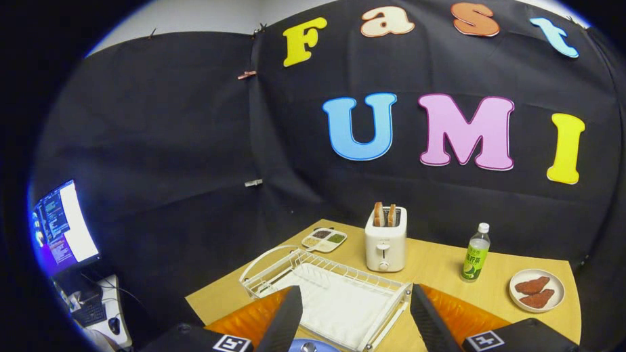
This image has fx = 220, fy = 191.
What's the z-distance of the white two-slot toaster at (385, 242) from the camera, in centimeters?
56.1 cm

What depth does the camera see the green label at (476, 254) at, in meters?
0.428 m

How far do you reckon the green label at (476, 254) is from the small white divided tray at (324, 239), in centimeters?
55.6 cm

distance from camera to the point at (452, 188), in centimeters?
68.5 cm

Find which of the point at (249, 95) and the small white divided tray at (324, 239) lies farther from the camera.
The point at (249, 95)

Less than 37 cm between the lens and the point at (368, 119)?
No

